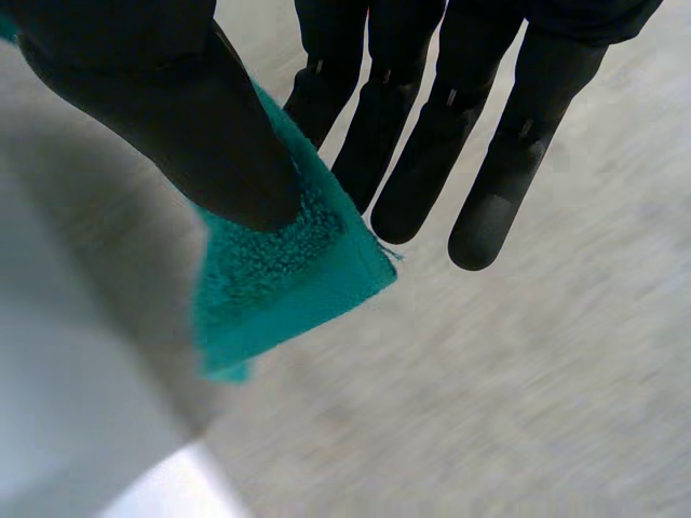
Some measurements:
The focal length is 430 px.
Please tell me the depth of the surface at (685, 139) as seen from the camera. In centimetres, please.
49.2 centimetres
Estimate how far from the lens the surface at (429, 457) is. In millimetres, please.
482 millimetres
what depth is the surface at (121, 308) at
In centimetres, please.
53.5 centimetres
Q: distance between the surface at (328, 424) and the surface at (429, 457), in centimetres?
12.0 centimetres
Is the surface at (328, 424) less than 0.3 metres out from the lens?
no
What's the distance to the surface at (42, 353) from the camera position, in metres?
0.382 metres
